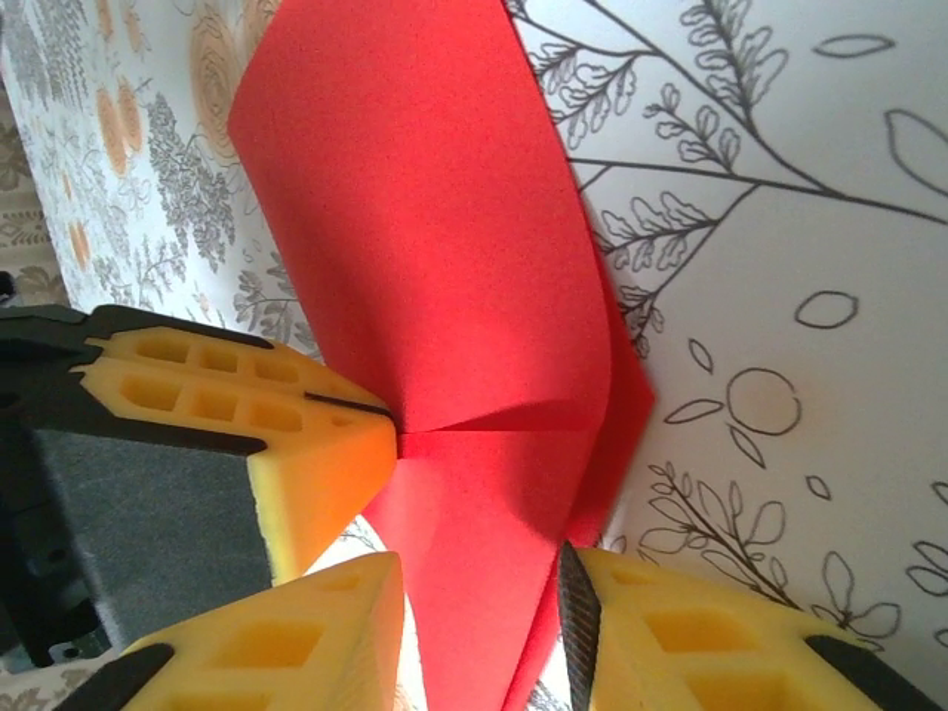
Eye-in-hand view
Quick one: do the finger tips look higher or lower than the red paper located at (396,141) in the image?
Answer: lower
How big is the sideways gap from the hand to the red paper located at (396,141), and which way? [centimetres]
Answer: 1.6 to the left
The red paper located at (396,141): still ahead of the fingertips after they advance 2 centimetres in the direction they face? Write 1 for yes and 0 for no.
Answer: 1
